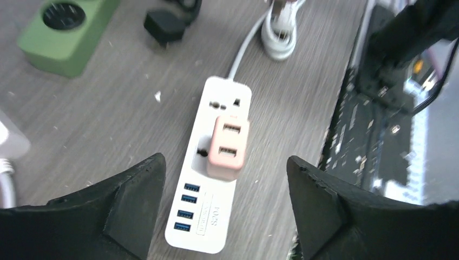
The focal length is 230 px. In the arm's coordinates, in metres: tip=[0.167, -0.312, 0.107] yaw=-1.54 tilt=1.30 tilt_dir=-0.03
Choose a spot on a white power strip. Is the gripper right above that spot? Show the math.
White power strip: at (198, 221)
Spot straight below the gripper: (222, 164)
Gap right in the image ~ -0.010 m
Gap up in the image ~ -0.035 m
Image right, in the arm's axes = (cos(yaw), sin(yaw)) = (cos(-1.54), sin(-1.54)) = (0.031, -1.000)
Image up, in the arm's axes = (-sin(yaw), cos(yaw)) = (1.000, 0.031)
Move = gap right * image right + gap up * image up = -0.010 * (0.031, -1.000) + (-0.035) * (1.000, 0.031) = (-0.035, 0.009) m
Goal = tip + move = (0.167, -0.312) + (-0.035, 0.009) = (0.132, -0.303) m
Length of the move = sqrt((-0.035)**2 + 0.009**2) = 0.036 m
Lined up (within 0.02 m)? 0.036 >= 0.02, so no
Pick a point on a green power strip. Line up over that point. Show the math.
Green power strip: at (58, 41)
Spot straight below the gripper: (222, 164)
Gap right in the image ~ -0.147 m
Gap up in the image ~ 0.117 m
Image right, in the arm's axes = (cos(yaw), sin(yaw)) = (cos(-1.54), sin(-1.54)) = (0.031, -1.000)
Image up, in the arm's axes = (-sin(yaw), cos(yaw)) = (1.000, 0.031)
Move = gap right * image right + gap up * image up = -0.147 * (0.031, -1.000) + 0.117 * (1.000, 0.031) = (0.112, 0.151) m
Goal = tip + move = (0.167, -0.312) + (0.112, 0.151) = (0.279, -0.161) m
Length of the move = sqrt(0.112**2 + 0.151**2) = 0.188 m
Lined up before moving (within 0.02 m)? 0.188 >= 0.02, so no
